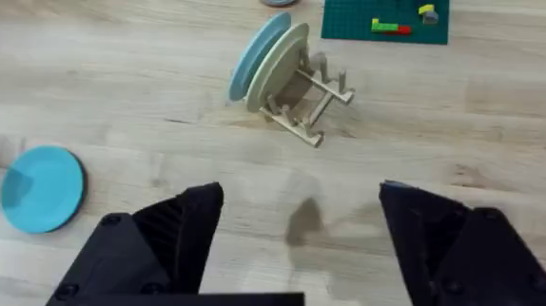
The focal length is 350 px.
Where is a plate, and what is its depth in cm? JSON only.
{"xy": [42, 185], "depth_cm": 45.9}
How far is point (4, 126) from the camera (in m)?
0.49
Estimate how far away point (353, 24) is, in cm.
45.6
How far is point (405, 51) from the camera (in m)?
0.45
